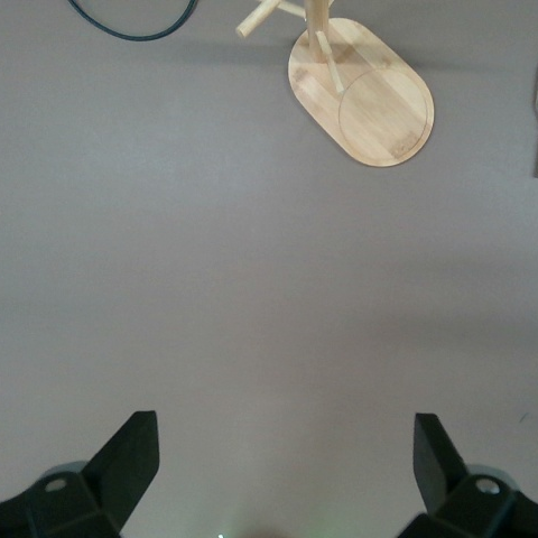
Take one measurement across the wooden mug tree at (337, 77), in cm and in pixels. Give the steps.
Actual span: about 13.1 cm
Endpoints: (306, 109), (377, 38)
Span in the image = sqrt((377 - 306)^2 + (109 - 38)^2) = 100 px
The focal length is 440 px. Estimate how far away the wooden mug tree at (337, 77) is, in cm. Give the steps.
Distance from the camera = focal length * actual span / span in the image = 440 * 13.1 / 100 = 57.6 cm
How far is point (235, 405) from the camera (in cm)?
66.9
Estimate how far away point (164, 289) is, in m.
0.643
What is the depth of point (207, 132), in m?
0.605
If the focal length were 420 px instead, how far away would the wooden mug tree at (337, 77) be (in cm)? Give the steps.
Distance from the camera = focal length * actual span / span in the image = 420 * 13.1 / 100 = 55.0 cm
